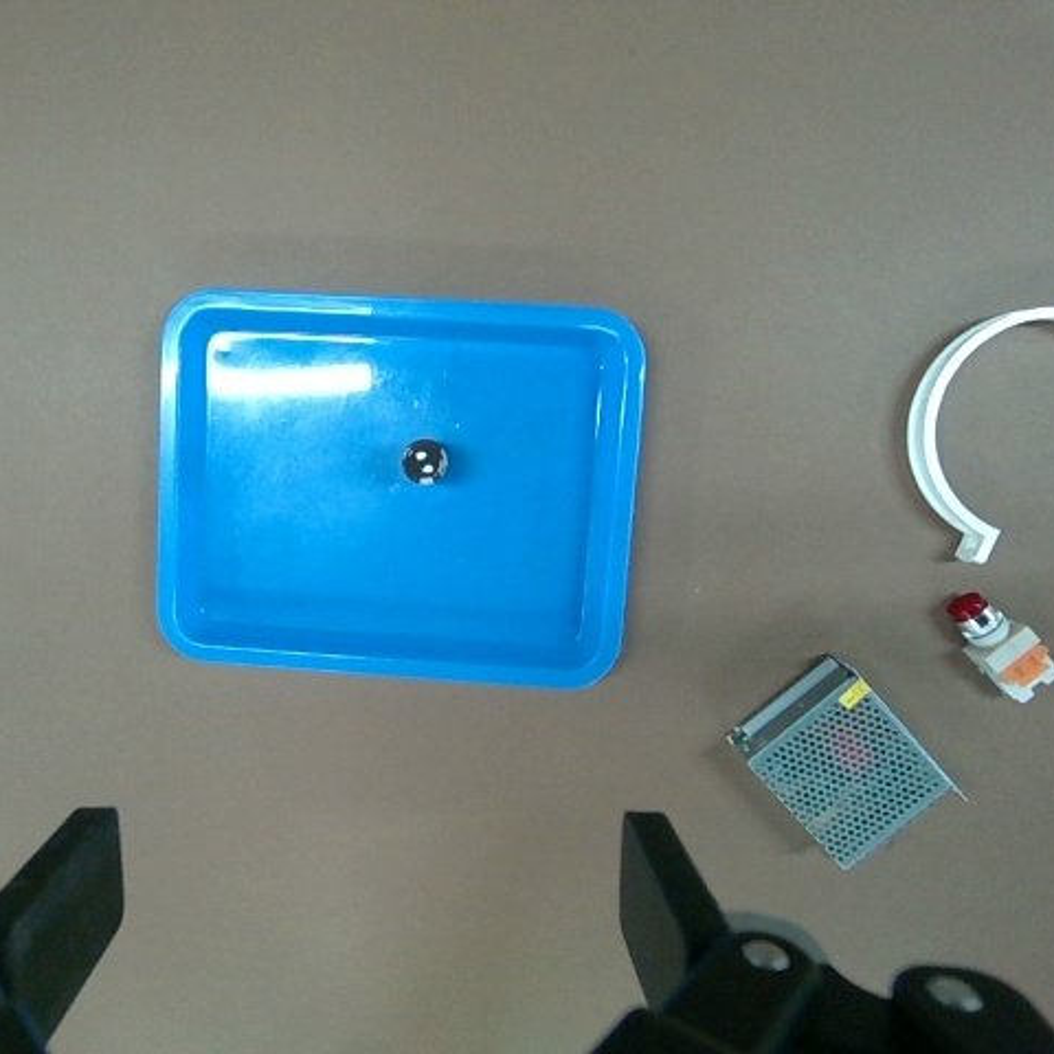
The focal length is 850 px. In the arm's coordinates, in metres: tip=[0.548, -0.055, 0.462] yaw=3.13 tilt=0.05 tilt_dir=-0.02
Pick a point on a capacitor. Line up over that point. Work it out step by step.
Capacitor: pixel (427, 457)
Spot straight below the gripper: (445, 565)
Gap right in the image ≈ -0.009 m
Gap up in the image ≈ 0.079 m
Image right, in the arm's axes = (cos(yaw), sin(yaw)) = (cos(3.13), sin(3.13)) = (-1.000, 0.012)
Image up, in the arm's axes = (-sin(yaw), cos(yaw)) = (-0.012, -1.000)
Move = gap right * image right + gap up * image up = -0.009 * (-1.000, 0.012) + 0.079 * (-0.012, -1.000) = (0.008, -0.079) m
Target = tip + move = (0.548, -0.055) + (0.008, -0.079) = (0.556, -0.134) m
Distance to move = sqrt(0.008^2 + (-0.079)^2) = 0.079 m
Lined up already (within 0.02 m)? 0.079 >= 0.02, so no
